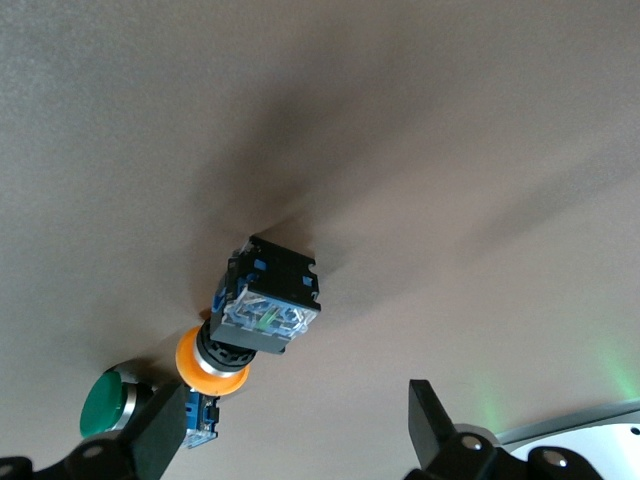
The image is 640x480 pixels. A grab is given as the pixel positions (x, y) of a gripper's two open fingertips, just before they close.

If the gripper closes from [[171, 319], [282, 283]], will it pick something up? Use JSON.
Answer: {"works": false, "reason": "finger_hits_object"}

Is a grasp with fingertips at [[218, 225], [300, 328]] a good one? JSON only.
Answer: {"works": true}

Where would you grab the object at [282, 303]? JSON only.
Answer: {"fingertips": [[198, 263], [318, 300]]}

